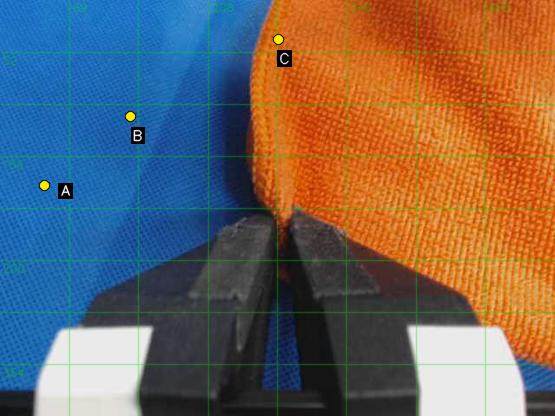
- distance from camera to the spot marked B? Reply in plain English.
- It's roughly 0.165 m from the lens.
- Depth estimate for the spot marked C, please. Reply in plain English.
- Looks like 0.171 m.
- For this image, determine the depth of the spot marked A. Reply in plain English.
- That's 0.158 m.
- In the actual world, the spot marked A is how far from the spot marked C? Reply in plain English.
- They're about 0.082 m apart.
